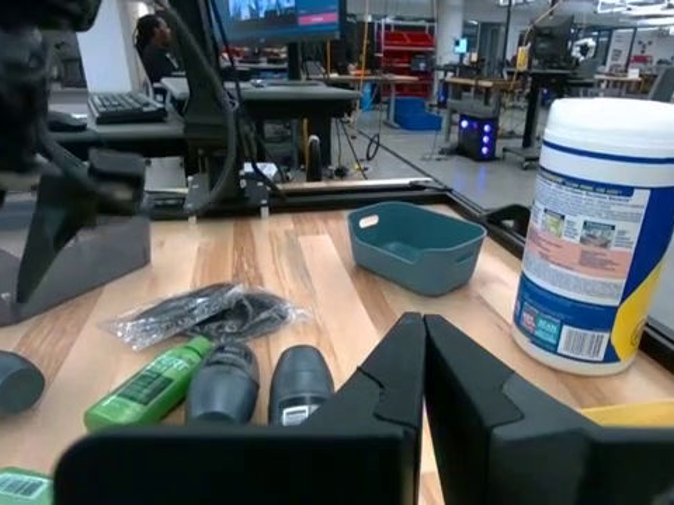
- the teal container at pixel (417, 237) est. width (centimeters): 15.9
- closer one (the green mini bottle at pixel (146, 397), the teal container at pixel (417, 237)): green mini bottle
